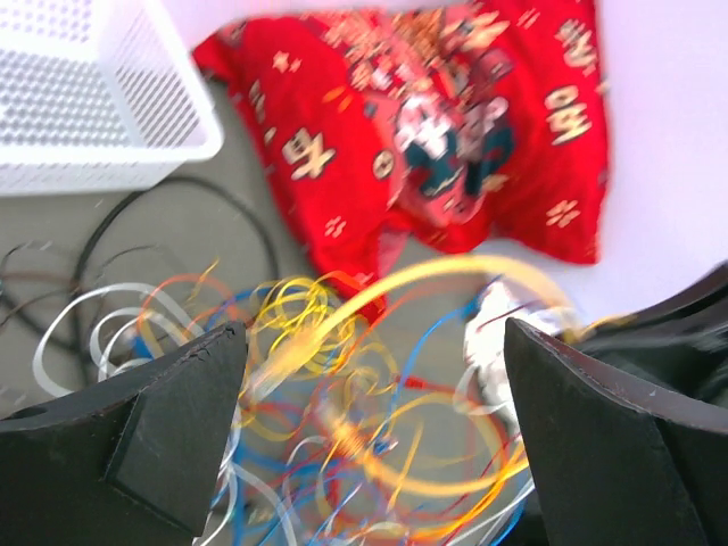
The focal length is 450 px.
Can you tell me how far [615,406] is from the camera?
0.258 ft

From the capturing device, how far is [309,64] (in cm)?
57.0

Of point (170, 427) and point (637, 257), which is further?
point (637, 257)

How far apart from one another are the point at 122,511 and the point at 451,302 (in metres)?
0.669

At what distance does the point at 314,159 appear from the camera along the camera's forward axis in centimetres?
54.7

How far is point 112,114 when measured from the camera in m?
0.498

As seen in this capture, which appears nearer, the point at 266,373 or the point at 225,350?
the point at 225,350

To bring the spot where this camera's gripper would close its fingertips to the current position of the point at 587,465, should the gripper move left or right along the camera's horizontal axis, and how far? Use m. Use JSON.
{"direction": "right", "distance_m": 0.043}

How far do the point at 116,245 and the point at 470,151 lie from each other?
0.515 meters

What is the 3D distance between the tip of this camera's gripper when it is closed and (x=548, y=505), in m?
0.070

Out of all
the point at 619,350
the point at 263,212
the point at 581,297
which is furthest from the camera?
the point at 581,297

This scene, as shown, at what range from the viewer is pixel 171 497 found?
0.096 metres

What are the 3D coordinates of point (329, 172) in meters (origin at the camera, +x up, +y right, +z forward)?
(0.124, -0.050, 0.545)

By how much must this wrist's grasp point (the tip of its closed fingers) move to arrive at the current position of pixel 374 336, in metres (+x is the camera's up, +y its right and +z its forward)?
(-0.063, 0.006, 0.438)

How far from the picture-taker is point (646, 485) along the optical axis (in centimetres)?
7.0

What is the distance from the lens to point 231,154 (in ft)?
1.924

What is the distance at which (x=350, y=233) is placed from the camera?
57.1cm

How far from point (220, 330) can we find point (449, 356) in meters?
0.561

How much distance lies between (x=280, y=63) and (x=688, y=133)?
590 millimetres

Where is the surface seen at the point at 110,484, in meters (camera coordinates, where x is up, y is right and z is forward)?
(-0.036, -0.044, 0.075)

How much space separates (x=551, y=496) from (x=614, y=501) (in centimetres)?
3.2

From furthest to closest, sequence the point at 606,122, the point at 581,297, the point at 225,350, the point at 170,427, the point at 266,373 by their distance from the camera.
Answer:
the point at 581,297, the point at 606,122, the point at 266,373, the point at 225,350, the point at 170,427

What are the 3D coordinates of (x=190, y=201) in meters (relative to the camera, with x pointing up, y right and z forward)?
(0.083, -0.208, 0.514)

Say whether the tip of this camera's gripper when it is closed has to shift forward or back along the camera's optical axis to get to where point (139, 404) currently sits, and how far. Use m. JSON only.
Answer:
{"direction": "back", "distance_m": 0.066}

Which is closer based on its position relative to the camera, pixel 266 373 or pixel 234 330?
pixel 234 330

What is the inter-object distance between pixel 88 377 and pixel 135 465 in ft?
1.121

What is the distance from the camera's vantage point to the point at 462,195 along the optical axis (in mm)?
737
